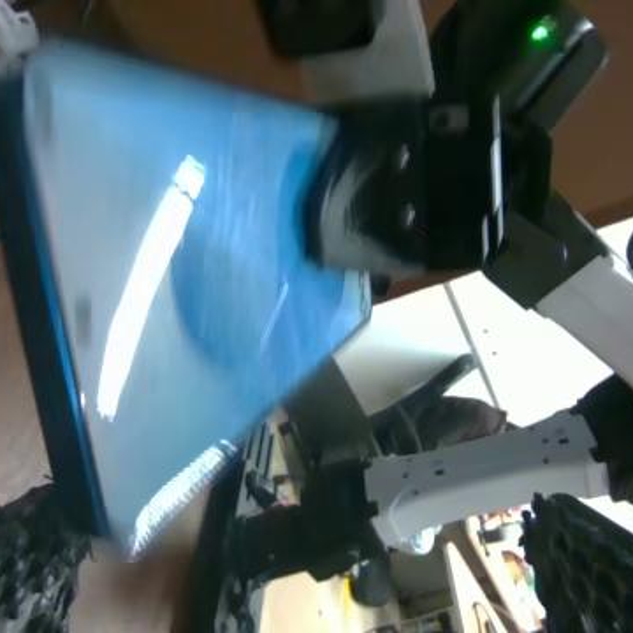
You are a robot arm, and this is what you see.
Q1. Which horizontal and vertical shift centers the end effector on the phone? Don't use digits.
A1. Left: one inch; up: two inches

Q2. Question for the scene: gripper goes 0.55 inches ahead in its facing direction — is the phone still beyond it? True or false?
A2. True

